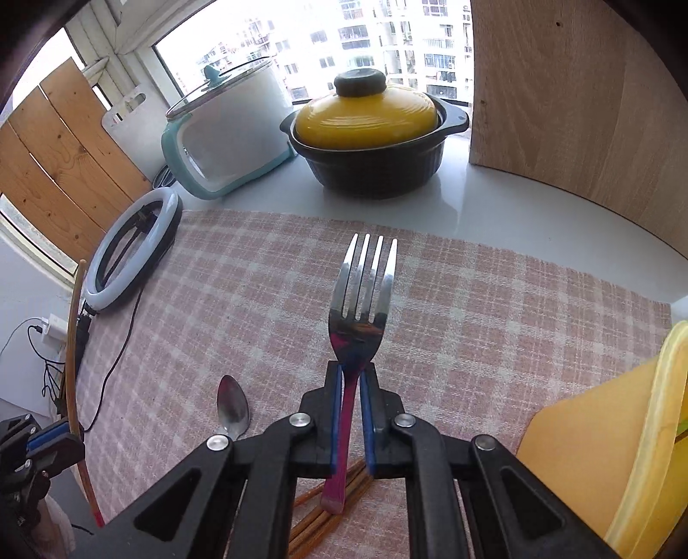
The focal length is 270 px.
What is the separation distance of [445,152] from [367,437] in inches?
13.14

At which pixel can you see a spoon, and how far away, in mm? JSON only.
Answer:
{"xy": [232, 406], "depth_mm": 186}

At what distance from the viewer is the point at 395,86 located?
0.199 meters

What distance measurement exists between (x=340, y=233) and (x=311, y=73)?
0.350 meters

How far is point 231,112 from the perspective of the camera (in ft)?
0.762

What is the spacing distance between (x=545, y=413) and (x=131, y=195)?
72.9cm

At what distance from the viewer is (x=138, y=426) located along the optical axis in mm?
206

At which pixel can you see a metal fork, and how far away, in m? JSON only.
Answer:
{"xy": [356, 339], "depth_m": 0.126}

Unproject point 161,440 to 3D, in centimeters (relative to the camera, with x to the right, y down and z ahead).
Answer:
(-19.2, 14.7, 19.5)

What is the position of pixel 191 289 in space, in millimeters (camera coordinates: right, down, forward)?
(-177, -12, 267)

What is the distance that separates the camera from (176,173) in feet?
0.828

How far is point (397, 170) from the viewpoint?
0.214m

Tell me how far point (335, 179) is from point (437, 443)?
0.791 ft

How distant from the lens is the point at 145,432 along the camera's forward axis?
7.92 inches

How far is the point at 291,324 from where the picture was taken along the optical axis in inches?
8.67

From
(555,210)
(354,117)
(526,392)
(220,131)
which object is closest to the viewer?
(526,392)

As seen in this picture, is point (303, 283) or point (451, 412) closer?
point (451, 412)

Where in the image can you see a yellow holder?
(611, 447)

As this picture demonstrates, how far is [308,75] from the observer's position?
0.340m

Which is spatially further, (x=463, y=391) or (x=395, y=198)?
(x=395, y=198)
